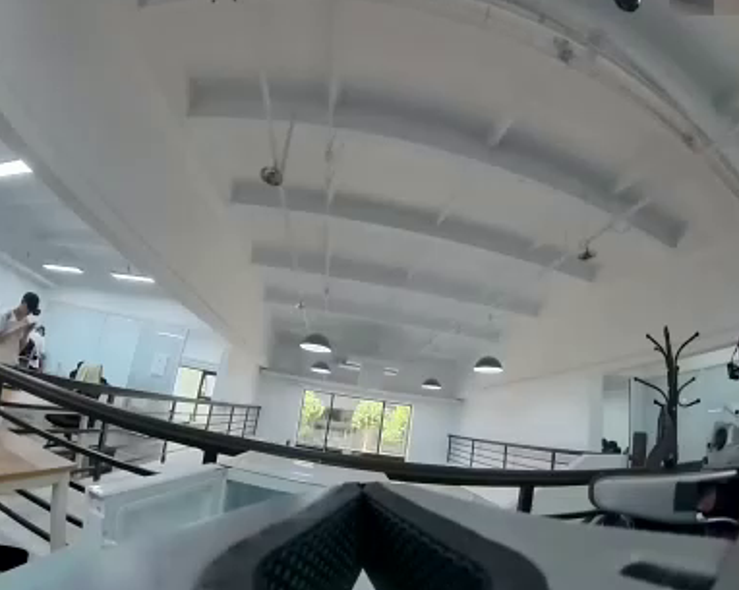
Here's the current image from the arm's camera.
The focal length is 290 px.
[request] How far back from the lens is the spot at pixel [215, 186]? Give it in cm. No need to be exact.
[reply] 380 centimetres.
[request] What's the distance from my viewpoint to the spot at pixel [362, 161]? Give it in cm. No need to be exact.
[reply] 345 centimetres.
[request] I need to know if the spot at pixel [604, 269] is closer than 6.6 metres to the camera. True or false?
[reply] True.
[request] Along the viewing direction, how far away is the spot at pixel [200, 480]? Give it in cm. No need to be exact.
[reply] 47 centimetres.
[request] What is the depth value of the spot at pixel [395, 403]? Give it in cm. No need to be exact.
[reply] 656 centimetres.
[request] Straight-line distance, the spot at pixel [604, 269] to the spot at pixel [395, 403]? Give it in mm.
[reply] 5069 millimetres.
